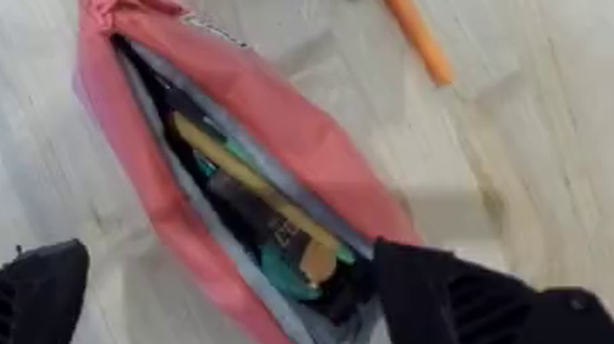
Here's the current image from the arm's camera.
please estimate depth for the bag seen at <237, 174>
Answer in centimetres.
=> From the lens, the bag seen at <237, 174> is about 32.1 cm away.
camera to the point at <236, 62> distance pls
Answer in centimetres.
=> The point at <236, 62> is at a depth of 29.3 cm.
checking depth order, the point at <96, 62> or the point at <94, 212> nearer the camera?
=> Of the point at <94, 212> and the point at <96, 62>, the one nearer the lens is the point at <96, 62>.
